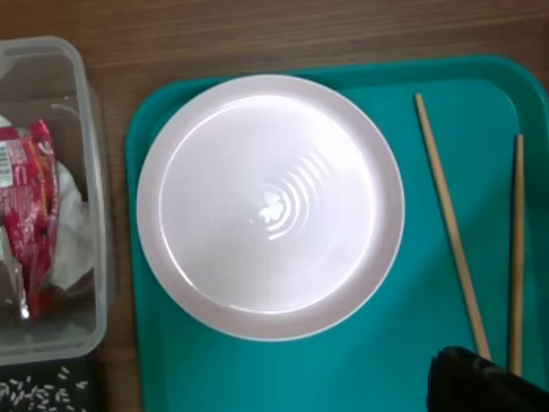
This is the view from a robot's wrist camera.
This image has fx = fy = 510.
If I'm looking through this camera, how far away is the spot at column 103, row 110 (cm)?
37.4

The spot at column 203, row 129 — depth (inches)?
14.6

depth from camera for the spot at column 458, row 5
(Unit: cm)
40.6

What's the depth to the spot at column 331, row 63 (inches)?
15.5

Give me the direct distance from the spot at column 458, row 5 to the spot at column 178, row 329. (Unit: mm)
322

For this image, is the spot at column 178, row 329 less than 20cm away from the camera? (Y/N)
N

